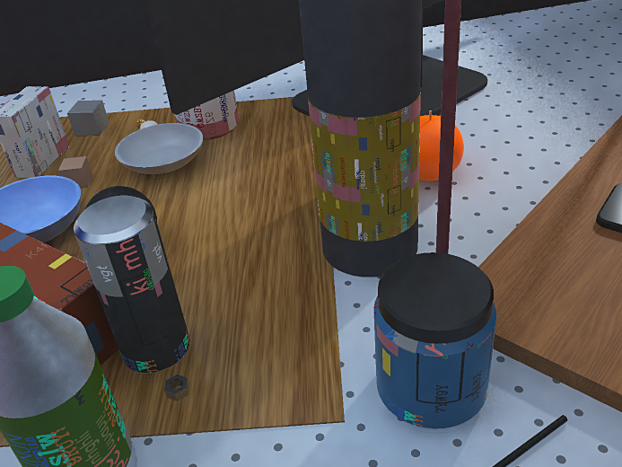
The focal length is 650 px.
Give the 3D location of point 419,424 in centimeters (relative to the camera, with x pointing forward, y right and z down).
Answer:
(43.1, 7.2, 12.7)

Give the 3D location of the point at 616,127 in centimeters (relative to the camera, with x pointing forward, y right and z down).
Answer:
(70.0, 33.3, -11.6)

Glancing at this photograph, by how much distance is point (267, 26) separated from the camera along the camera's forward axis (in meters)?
0.658

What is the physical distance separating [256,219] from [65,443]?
31.9 centimetres

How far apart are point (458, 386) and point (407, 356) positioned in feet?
0.134

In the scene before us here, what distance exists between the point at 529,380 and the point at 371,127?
21.5 centimetres

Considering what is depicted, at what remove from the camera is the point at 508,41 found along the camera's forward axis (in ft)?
3.122

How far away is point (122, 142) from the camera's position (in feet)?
2.453

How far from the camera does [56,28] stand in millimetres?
961

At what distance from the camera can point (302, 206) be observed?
657mm

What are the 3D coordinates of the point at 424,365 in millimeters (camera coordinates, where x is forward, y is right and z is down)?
(394, 70, 80)

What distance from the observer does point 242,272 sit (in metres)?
0.582

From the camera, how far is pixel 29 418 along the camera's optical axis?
1.144ft

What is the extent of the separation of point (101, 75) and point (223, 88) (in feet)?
1.468

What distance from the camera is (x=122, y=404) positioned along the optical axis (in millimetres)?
475

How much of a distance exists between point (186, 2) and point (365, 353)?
13.87 inches

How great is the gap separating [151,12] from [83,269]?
239mm

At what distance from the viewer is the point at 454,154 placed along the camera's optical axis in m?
0.640
